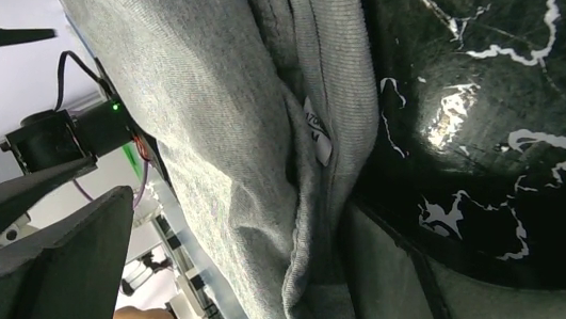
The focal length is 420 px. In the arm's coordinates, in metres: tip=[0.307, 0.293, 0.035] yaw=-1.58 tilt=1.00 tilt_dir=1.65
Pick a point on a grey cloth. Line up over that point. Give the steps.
Grey cloth: pixel (207, 66)
Where the gripper would land: (300, 152)
Gap right in the picture: about -0.005 m
Gap up in the picture: about 0.060 m
Picture right, in the arm's axes = (cos(yaw), sin(yaw)) = (cos(-1.58), sin(-1.58)) = (-0.009, -1.000)
Picture up, in the arm's axes = (-sin(yaw), cos(yaw)) = (1.000, -0.009)
Move = gap right * picture right + gap up * picture up = -0.005 * (-0.009, -1.000) + 0.060 * (1.000, -0.009) = (0.060, 0.004) m
Goal = tip + move = (0.307, 0.293) + (0.060, 0.004) = (0.367, 0.297) m
Length of the move = sqrt(0.060^2 + 0.004^2) = 0.060 m
Lined up before moving (within 0.02 m)? 0.060 >= 0.02, so no
